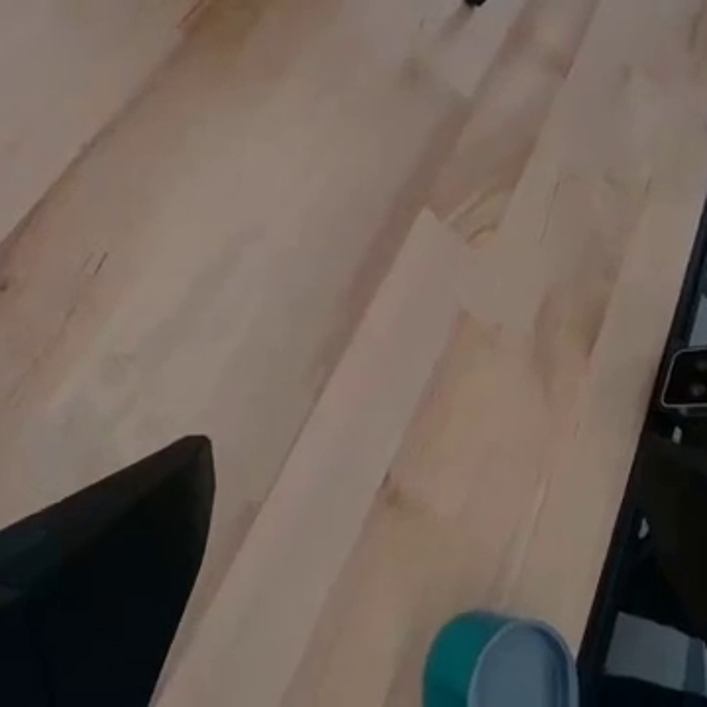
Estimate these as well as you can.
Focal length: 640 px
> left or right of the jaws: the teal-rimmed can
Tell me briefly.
The teal-rimmed can? right.
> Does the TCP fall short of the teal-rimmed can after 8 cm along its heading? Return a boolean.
true
